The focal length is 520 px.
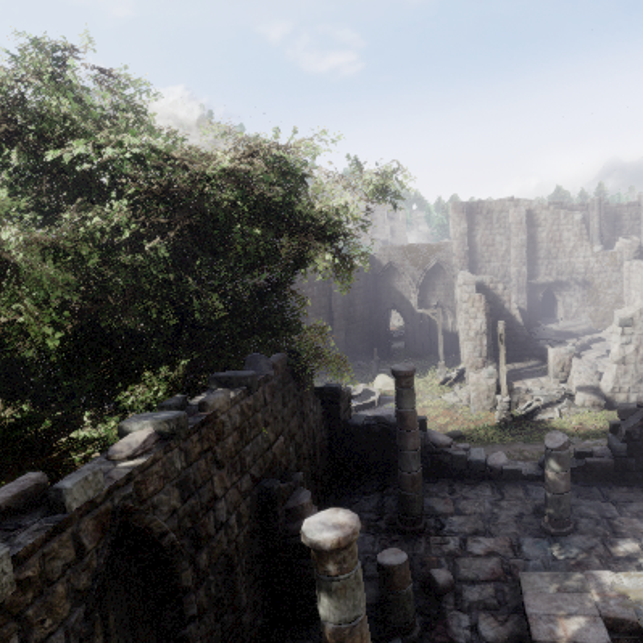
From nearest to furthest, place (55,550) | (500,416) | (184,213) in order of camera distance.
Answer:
(55,550), (184,213), (500,416)

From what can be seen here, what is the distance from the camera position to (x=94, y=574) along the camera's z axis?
5865mm

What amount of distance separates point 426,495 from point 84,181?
11304mm

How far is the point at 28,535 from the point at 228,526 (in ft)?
13.0

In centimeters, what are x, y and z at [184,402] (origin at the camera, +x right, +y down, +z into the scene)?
(-215, 125, 879)

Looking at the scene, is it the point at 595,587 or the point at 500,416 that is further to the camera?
the point at 500,416

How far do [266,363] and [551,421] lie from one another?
59.0 ft

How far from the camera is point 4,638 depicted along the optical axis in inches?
190

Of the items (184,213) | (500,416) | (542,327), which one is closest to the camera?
(184,213)

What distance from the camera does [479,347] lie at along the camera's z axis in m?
29.9

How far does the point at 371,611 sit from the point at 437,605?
50.3 inches

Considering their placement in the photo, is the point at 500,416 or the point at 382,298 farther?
the point at 382,298

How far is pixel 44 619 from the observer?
5.24 metres

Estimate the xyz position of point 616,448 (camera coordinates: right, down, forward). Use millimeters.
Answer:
(8073, 3458, 13610)

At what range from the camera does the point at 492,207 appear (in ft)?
141

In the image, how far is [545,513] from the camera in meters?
12.1

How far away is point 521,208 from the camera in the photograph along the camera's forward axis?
41927mm

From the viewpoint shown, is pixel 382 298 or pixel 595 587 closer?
pixel 595 587

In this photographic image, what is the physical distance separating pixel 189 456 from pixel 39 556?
8.73ft

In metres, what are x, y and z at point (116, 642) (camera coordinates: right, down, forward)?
(-2.29, 3.64, 6.63)

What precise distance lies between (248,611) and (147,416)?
4.09 meters

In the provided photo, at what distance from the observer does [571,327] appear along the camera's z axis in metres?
37.5

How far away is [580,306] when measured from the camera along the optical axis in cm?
4250
